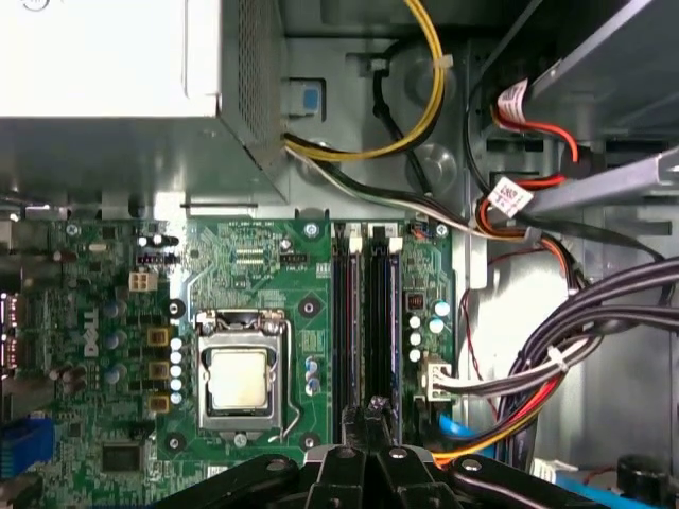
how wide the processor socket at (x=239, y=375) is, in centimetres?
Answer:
4.9 cm wide.
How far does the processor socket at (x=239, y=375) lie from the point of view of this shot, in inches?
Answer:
9.0 in.
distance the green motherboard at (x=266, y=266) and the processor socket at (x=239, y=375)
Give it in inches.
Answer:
About 2.4 in, straight-line.
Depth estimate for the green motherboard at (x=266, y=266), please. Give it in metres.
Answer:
About 0.235 m from the camera.
